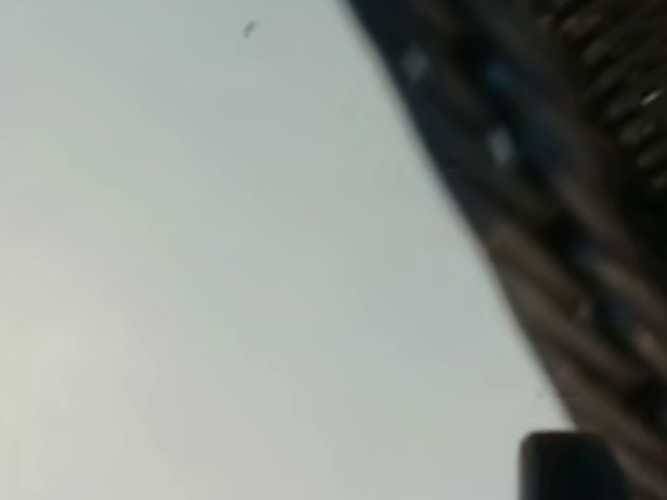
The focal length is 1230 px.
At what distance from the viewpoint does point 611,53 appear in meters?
0.241

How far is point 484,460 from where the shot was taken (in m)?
0.291

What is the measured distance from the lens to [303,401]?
0.273 m

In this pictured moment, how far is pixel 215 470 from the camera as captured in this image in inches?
10.80

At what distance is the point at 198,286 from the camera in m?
0.257

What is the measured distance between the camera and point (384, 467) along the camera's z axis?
286 mm

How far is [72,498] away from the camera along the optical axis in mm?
270

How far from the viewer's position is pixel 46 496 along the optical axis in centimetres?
26.9

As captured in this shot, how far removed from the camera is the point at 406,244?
264mm
